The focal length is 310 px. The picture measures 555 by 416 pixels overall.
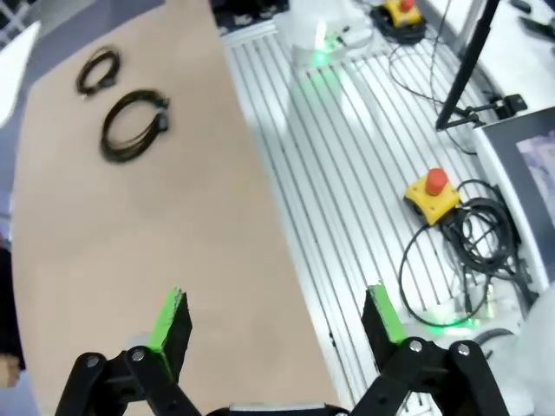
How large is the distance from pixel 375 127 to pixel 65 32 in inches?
126.27

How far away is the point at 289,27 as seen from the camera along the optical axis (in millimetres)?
724

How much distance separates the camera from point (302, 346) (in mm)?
404

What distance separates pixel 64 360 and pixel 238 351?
1.140 feet

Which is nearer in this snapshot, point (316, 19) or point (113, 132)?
point (113, 132)

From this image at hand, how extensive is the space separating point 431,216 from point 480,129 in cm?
23.6

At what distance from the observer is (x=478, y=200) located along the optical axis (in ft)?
1.754

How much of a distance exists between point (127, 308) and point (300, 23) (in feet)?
2.317

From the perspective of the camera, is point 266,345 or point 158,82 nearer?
point 266,345

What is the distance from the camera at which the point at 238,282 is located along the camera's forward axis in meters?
0.442

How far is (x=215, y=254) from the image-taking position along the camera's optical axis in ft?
1.504

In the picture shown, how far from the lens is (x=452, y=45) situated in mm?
670

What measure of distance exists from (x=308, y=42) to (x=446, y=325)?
689 millimetres

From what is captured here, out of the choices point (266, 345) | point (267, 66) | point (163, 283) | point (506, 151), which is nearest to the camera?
point (266, 345)

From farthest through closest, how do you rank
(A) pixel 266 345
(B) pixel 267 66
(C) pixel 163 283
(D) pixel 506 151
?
(B) pixel 267 66, (D) pixel 506 151, (C) pixel 163 283, (A) pixel 266 345

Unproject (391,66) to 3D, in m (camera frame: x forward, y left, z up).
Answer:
(0.682, -0.285, 0.367)

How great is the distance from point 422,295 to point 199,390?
41.9cm

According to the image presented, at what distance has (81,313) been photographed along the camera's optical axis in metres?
0.463

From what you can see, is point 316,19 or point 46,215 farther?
point 316,19

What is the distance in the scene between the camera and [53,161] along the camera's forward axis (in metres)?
0.572

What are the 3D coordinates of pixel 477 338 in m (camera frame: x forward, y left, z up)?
(0.379, -0.303, -0.186)

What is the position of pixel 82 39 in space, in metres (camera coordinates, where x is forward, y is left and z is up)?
(2.068, 1.689, 1.534)

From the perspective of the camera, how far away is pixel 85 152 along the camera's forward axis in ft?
1.838
